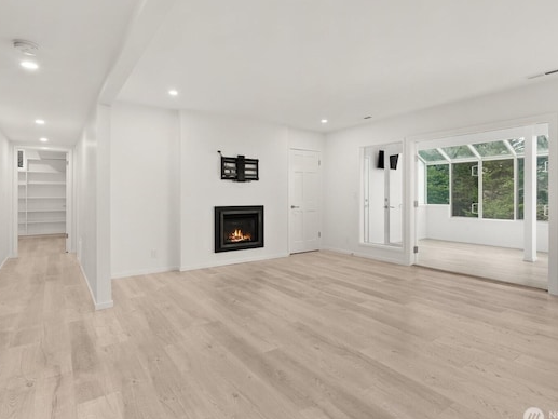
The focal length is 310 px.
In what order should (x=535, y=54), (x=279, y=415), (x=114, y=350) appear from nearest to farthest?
1. (x=279, y=415)
2. (x=114, y=350)
3. (x=535, y=54)

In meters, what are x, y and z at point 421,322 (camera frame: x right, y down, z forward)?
(1.36, 1.08, 3.04)

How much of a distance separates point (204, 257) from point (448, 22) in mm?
4483

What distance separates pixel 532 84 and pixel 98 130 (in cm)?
532

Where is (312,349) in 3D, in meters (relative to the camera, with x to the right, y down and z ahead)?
(0.26, 1.10, 2.51)

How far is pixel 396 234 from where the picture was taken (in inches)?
250

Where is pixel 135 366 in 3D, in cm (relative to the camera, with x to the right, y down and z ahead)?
(-103, 112, 226)

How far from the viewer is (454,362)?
7.58 feet

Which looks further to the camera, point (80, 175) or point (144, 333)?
point (80, 175)

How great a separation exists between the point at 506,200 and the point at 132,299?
8558 mm

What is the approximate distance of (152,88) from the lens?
13.2 ft

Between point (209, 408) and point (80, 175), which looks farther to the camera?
point (80, 175)

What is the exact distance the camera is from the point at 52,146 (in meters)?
7.09

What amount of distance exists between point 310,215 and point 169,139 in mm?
3328

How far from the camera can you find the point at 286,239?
637cm

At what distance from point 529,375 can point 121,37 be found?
12.4 ft

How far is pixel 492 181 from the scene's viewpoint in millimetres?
8160

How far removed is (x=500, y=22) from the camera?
2.56 meters

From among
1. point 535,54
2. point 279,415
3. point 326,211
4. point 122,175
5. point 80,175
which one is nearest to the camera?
point 279,415

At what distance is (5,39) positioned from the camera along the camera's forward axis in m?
2.39

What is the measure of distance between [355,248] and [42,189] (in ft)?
30.3

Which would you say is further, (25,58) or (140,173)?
(140,173)

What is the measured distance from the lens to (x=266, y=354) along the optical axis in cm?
243
